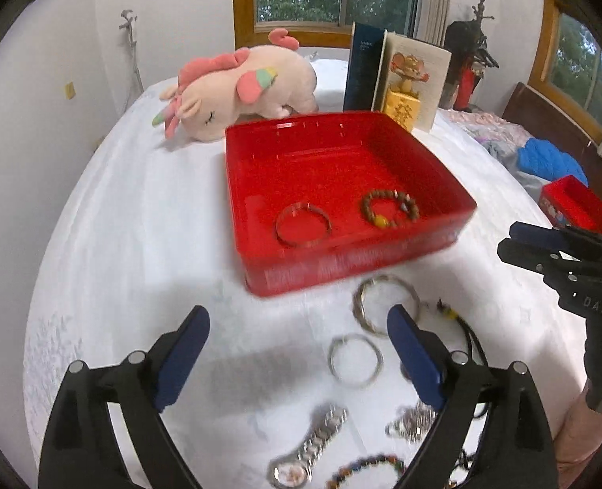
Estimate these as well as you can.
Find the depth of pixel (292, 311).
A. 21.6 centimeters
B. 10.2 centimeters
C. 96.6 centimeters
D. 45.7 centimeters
A
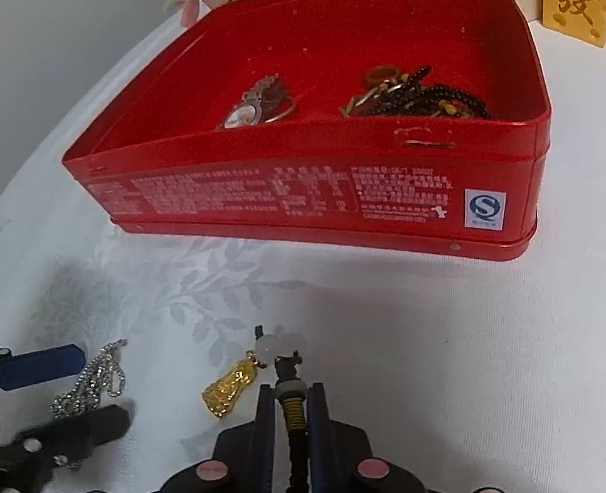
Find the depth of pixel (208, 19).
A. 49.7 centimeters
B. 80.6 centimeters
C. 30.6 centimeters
C
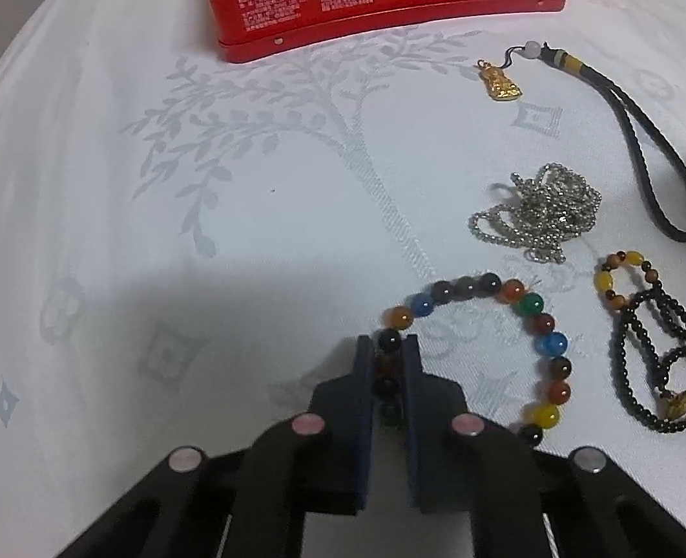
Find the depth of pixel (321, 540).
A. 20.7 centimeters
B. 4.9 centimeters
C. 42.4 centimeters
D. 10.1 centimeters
D
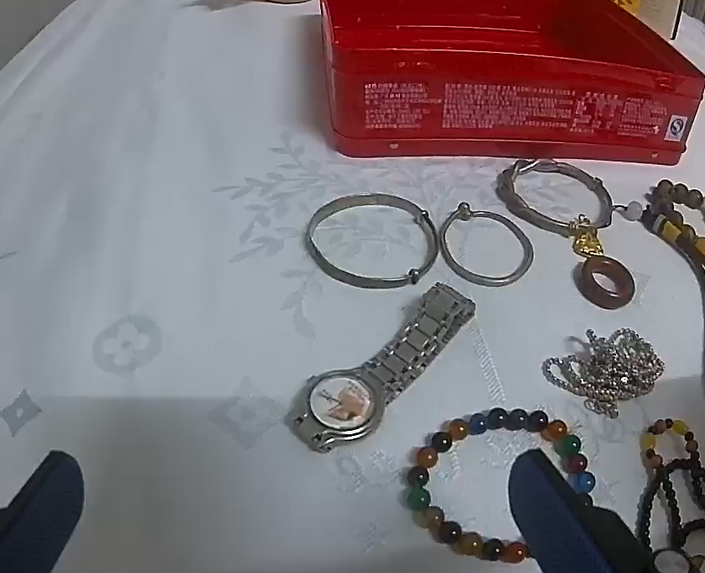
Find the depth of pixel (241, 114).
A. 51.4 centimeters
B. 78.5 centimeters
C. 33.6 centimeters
C
